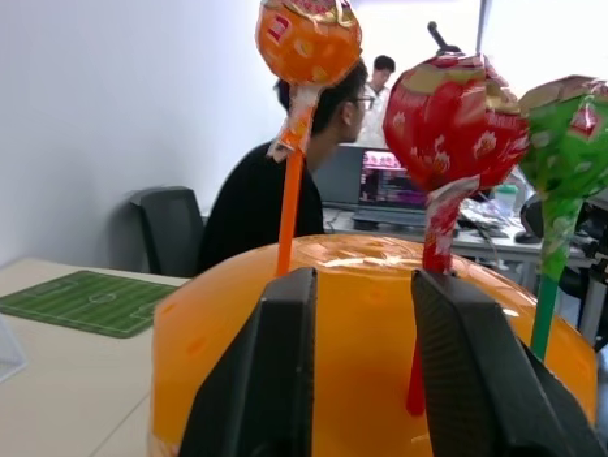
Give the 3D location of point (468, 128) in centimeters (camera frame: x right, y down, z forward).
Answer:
(3.2, -2.0, 10.0)

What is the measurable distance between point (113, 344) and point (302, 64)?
540 millimetres

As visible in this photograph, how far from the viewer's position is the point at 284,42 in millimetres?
147

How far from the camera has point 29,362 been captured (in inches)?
20.98

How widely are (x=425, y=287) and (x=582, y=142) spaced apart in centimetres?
6.2

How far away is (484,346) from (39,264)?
2.966ft

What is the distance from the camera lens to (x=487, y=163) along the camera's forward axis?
0.10 meters

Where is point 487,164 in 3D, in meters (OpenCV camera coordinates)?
(0.037, -0.013, 0.102)

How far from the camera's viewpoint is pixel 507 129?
0.10m

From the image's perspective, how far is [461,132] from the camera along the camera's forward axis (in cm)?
10.0

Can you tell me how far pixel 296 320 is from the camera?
0.242 ft

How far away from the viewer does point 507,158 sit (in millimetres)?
102

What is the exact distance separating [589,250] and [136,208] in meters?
0.96

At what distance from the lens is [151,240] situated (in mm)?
1117

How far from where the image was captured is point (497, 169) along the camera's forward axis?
103 mm

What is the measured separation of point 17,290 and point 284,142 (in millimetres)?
719

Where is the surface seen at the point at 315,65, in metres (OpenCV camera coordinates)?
(0.003, -0.046, 0.147)
